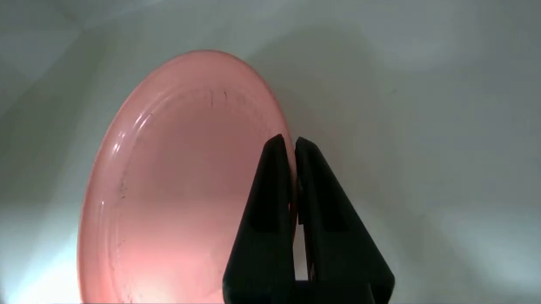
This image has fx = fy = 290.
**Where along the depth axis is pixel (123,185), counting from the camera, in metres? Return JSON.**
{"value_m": 0.20}

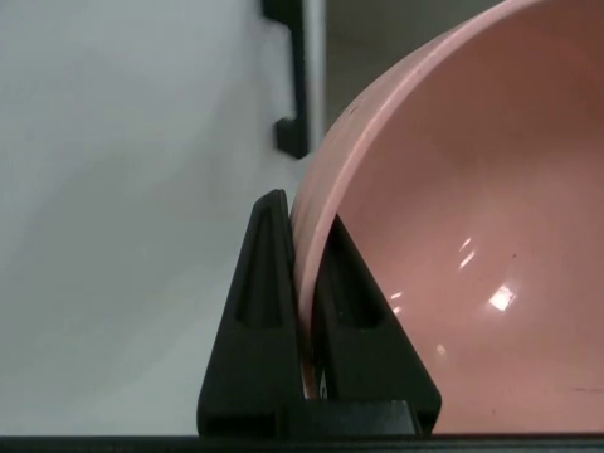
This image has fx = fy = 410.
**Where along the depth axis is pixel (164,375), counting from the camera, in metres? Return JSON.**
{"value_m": 0.32}

